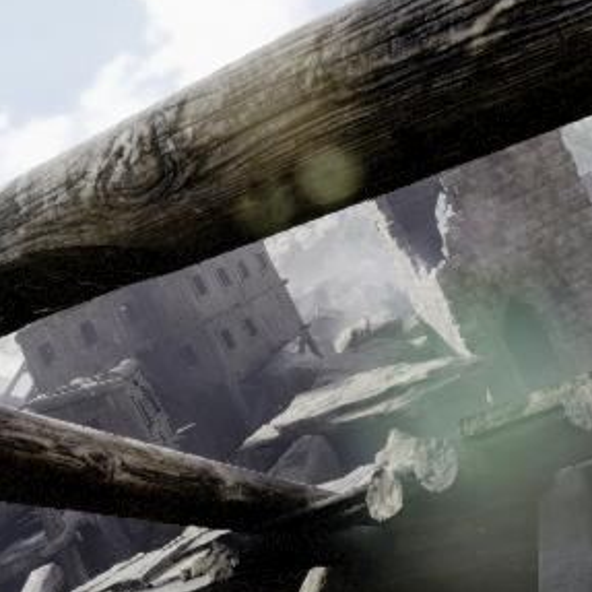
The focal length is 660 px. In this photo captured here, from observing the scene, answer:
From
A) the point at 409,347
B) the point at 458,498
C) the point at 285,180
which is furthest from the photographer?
the point at 409,347

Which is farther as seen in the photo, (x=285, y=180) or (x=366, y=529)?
(x=366, y=529)

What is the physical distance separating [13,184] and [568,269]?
70.7 ft

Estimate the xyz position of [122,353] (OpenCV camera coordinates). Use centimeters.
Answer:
(-688, 217, 2796)

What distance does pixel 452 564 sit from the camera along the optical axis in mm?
6322

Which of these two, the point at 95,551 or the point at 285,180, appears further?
the point at 95,551

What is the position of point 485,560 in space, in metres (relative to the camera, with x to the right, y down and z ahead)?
(1.75, 2.37, 6.18)

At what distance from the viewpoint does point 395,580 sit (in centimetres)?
657

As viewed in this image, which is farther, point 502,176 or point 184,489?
point 502,176

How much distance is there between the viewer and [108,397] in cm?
1927

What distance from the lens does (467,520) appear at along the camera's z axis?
20.3 ft

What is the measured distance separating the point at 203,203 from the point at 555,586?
12.5 feet

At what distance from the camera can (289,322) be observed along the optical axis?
36356mm

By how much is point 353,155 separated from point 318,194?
15cm

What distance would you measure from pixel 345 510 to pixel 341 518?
0.19m

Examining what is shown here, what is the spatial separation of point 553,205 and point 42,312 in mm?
21247

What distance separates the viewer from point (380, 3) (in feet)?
4.52

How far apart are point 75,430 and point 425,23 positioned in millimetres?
3236

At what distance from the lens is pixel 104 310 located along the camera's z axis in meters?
28.1

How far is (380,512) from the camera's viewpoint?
4199mm

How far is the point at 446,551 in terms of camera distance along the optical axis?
251 inches

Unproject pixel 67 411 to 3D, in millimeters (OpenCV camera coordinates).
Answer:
(-6132, 3016, 19162)

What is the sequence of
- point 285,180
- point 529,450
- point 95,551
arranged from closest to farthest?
1. point 285,180
2. point 529,450
3. point 95,551
